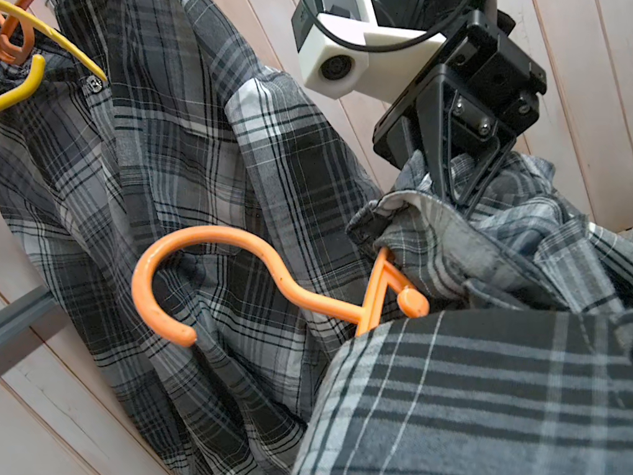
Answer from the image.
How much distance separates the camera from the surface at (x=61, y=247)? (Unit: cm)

Roughly 51.8 cm.

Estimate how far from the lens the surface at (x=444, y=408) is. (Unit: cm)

About 10.3 cm from the camera.

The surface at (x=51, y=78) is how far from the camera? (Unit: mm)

Close to 391 mm.

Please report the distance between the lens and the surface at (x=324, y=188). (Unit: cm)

Its depth is about 35.9 cm.

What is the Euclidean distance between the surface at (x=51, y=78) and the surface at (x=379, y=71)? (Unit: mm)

About 300 mm apart.

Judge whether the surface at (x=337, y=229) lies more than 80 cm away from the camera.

no

